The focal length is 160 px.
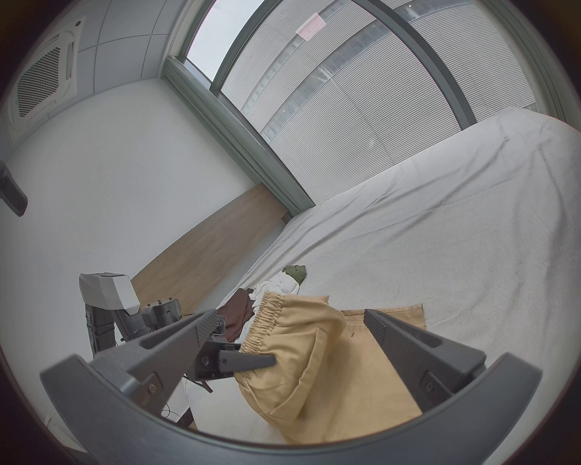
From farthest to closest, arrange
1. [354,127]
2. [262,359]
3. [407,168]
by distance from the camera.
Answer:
1. [354,127]
2. [407,168]
3. [262,359]

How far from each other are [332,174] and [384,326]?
130.6 cm

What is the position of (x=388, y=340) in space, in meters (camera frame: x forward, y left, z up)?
(0.062, -0.050, -0.054)

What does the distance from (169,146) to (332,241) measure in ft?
4.901

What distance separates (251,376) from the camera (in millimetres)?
146

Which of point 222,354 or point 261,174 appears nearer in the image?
point 222,354

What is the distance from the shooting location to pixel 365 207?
65.6 centimetres

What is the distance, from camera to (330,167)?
3.921 ft

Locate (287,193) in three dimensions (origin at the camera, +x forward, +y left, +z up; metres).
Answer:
(1.414, 0.021, 0.365)

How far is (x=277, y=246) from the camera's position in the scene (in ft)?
3.600

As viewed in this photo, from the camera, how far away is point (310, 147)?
1.183m

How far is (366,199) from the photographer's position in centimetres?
72.9

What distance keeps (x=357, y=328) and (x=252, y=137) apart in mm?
1483

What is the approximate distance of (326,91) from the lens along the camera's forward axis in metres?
0.856

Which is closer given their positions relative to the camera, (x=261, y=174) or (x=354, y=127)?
(x=354, y=127)

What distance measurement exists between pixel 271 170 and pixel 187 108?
1236 mm

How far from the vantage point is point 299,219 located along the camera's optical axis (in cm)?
131.0

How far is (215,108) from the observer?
3.638 ft

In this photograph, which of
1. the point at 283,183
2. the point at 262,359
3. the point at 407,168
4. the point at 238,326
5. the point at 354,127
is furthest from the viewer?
the point at 283,183

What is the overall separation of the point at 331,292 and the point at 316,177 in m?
1.127

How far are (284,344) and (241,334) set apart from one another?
383 millimetres

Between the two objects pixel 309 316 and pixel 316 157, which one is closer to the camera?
pixel 309 316

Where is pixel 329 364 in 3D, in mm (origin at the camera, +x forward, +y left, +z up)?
(218, -68, -225)
